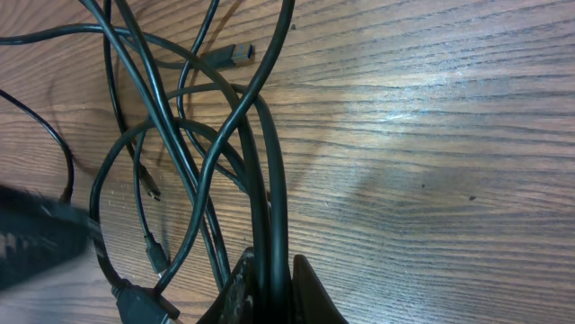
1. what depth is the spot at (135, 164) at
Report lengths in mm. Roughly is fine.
241
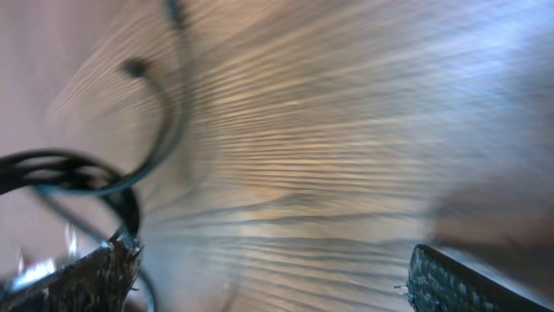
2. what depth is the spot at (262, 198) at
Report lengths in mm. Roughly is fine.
170
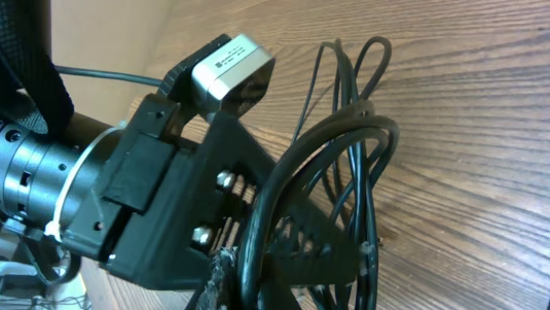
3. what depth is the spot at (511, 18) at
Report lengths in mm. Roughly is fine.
271
